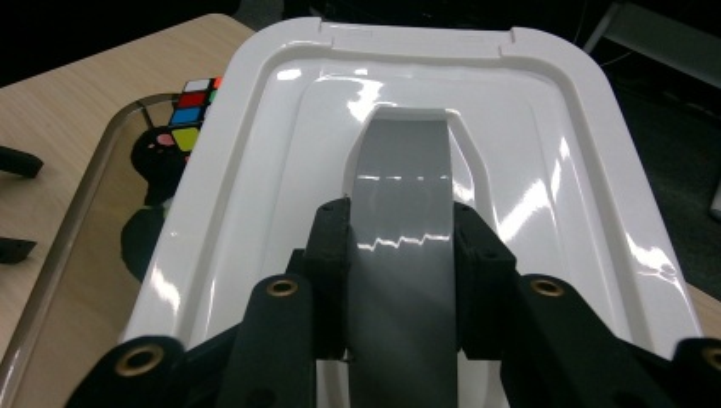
### Give me the depth of the spot at (653, 322). In metres, please. Round it.
0.10

### What distance is the spot at (584, 165) from the camera at (metres)? Round it.
0.15

### How far away from the viewer does the spot at (68, 199) sit (metres)? Round it.
0.34

### Ranking the spot at (585, 43) and the spot at (444, 85) by distance from the camera, which comes out farther?
spot at (585, 43)

### Looking at this photo, what's the depth of the spot at (509, 225) (metres)? Round it.
0.13

### distance camera the spot at (184, 123)
In metres, please. Round it.
0.21

### How far from the spot at (509, 225) is the spot at (184, 123) (metres)? Round it.
0.18

